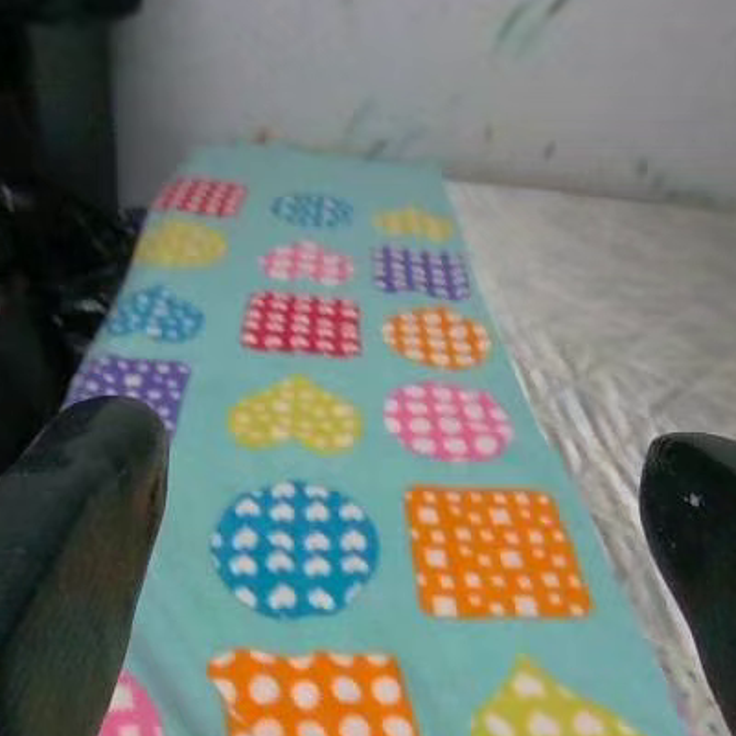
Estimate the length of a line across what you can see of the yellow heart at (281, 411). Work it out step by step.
Actual size ~ 12.1 cm
Edge pixels: (233, 408), (359, 418)
Size in pixels = sqrt((359 - 233)**2 + (418 - 408)**2) = 126 px
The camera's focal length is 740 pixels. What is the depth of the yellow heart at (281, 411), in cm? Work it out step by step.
Depth = focal length * actual size / size in pixels = 740 * 12.1 / 126 = 71.1 cm
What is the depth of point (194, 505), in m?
0.590
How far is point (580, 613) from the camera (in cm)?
54.8
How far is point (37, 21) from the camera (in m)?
0.865
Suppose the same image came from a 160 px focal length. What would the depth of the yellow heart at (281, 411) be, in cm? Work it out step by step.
Depth = focal length * actual size / size in pixels = 160 * 12.1 / 126 = 15.4 cm
